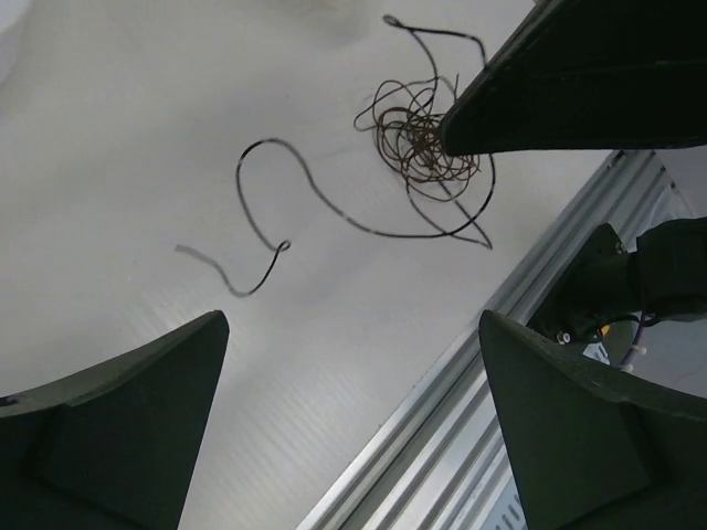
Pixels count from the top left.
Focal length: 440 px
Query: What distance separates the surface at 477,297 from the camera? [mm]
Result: Its depth is about 407 mm.
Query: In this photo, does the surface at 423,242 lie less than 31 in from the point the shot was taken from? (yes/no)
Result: yes
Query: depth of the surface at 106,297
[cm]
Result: 27.8 cm, roughly.
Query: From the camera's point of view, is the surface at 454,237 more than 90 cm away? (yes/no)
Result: no
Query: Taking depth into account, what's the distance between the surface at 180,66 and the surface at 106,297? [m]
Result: About 0.186 m.
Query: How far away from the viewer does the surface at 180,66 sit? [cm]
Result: The depth is 33.2 cm.
